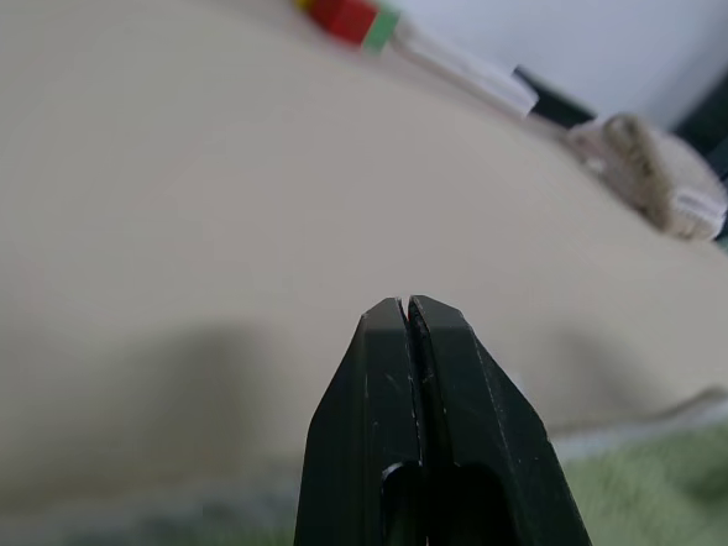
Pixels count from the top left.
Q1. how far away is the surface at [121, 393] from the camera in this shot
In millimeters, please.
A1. About 99 millimeters

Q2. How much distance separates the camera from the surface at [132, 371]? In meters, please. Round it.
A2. About 0.10 meters

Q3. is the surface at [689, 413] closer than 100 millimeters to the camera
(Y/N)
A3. N

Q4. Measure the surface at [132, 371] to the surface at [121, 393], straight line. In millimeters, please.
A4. About 6 millimeters

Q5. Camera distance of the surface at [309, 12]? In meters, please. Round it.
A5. About 0.44 meters

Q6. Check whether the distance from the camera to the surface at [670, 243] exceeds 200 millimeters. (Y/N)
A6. Y

